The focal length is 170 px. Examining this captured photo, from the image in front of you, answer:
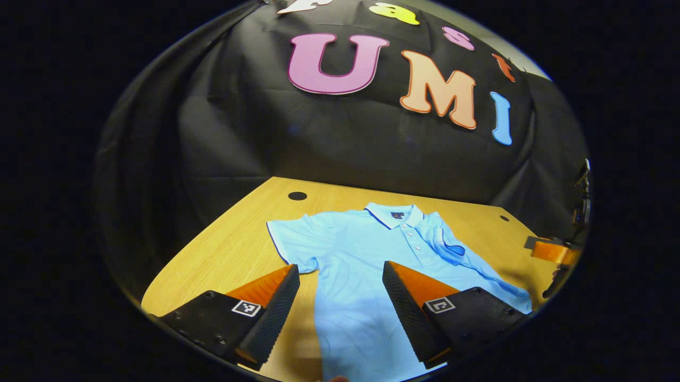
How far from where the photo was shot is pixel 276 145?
0.50 meters

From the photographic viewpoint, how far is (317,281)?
21.2 centimetres

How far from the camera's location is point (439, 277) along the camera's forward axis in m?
0.22

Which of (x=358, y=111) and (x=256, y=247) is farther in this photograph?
(x=358, y=111)

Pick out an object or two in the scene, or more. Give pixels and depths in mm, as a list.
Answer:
- wooden table [234,249]: 238 mm
- light blue polo shirt [366,254]: 274 mm

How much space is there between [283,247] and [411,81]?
24.09 inches

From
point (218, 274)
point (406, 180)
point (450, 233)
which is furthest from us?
point (406, 180)

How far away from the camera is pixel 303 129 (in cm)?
48.2

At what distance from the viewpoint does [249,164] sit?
0.51 m

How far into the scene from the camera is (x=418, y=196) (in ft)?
1.82

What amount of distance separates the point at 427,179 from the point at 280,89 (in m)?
0.60

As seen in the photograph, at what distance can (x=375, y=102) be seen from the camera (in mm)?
431

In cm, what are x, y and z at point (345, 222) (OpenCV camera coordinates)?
(1.0, 6.7, 36.0)

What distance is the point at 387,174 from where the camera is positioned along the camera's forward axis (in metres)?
0.53

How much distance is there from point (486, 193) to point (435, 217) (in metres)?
0.43

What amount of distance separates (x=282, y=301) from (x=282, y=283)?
18 millimetres

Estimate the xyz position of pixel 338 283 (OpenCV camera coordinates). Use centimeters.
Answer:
(-0.2, 14.3, 21.2)

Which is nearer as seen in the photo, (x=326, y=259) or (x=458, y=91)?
(x=326, y=259)
